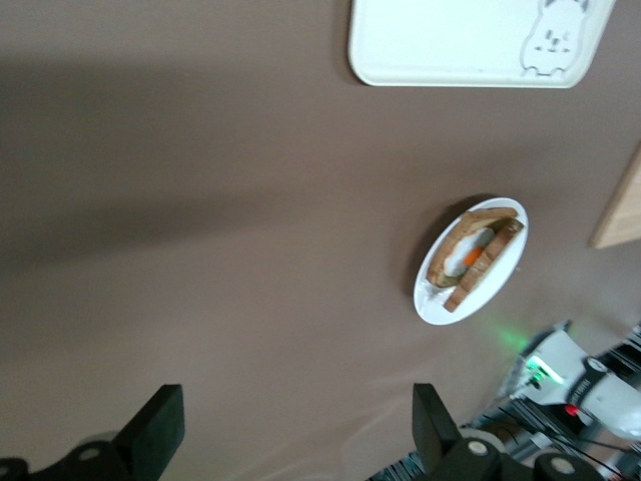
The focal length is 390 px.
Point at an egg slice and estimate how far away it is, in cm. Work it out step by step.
Pixel: (477, 239)
Edge pixels: (447, 275), (485, 227)
Size in pixels = √((485 − 447)² + (275 − 227)²) = 61 px
True size ≈ 8.7 cm
Depth = focal length × true size / size in pixels = 390 × 8.7 / 61 = 55.6 cm
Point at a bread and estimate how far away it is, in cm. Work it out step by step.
Pixel: (473, 276)
Edge pixels: (446, 309), (518, 220)
Size in pixels = √((518 − 446)² + (309 − 220)²) = 114 px
True size ≈ 15.7 cm
Depth = focal length × true size / size in pixels = 390 × 15.7 / 114 = 53.7 cm
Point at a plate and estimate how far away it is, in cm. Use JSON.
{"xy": [431, 298], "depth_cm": 59.8}
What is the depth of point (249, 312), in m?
0.46
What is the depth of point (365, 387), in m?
0.67
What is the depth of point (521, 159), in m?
0.57
